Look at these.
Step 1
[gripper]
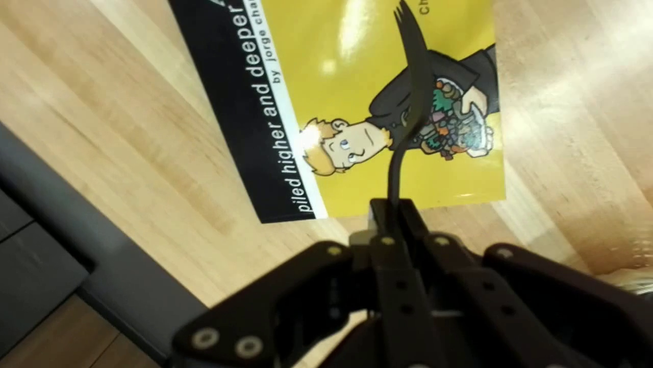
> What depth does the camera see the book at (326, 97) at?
0.248 m
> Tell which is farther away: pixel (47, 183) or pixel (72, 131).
pixel (47, 183)
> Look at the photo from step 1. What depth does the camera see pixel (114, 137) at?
0.331 m
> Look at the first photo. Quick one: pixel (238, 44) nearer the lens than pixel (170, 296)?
yes
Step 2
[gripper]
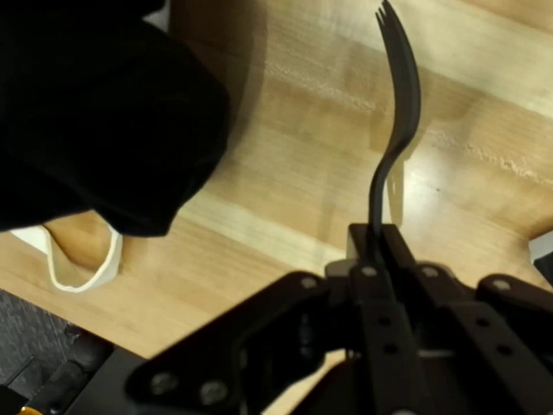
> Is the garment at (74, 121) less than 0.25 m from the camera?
yes
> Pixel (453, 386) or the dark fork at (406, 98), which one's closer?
pixel (453, 386)
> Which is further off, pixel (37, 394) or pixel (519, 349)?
pixel (37, 394)
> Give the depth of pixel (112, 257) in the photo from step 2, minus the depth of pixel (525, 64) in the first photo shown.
0.058 m
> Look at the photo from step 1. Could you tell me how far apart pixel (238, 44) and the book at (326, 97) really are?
0.067 m
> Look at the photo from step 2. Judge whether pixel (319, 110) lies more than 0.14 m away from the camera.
yes
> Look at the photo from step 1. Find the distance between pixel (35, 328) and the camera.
1.823 m
